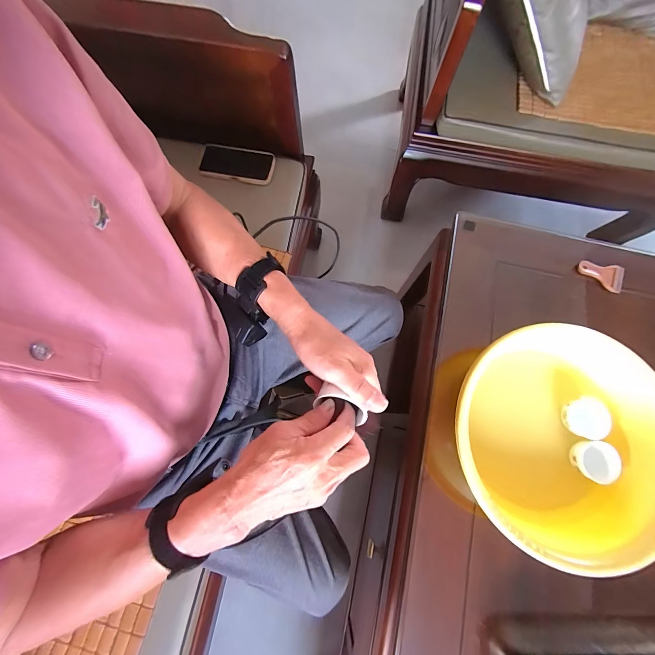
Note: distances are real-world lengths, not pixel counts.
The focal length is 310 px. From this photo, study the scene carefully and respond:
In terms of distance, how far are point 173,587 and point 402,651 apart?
42.2 cm

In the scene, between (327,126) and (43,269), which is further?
(327,126)

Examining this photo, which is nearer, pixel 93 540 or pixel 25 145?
pixel 25 145

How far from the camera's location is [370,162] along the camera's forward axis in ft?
4.716

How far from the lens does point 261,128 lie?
0.724m

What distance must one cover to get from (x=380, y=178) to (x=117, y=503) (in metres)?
1.528

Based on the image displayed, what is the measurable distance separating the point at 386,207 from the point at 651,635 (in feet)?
3.660

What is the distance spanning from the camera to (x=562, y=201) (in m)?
0.946

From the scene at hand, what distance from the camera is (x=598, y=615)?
0.446m

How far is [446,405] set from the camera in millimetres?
560

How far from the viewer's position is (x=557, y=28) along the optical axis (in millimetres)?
649

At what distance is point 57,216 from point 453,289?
55.5 cm

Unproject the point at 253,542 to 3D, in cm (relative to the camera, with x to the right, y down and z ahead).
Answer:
(-11.1, 32.3, 46.7)

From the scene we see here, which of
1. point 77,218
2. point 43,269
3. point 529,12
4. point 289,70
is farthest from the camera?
point 529,12

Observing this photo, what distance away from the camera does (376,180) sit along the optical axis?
4.901 feet

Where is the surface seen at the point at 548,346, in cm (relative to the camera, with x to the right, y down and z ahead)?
(33.0, 2.8, 46.3)

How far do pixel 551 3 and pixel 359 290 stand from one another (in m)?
0.736

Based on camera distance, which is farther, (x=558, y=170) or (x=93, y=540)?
(x=558, y=170)

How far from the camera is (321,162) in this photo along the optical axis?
1.518m

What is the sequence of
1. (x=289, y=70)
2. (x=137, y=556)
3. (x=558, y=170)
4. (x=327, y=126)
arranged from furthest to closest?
(x=327, y=126)
(x=558, y=170)
(x=289, y=70)
(x=137, y=556)

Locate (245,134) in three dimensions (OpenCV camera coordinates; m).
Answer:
(-0.197, -0.464, 0.747)

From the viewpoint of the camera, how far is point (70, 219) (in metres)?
0.204

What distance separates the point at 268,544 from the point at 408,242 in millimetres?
1028
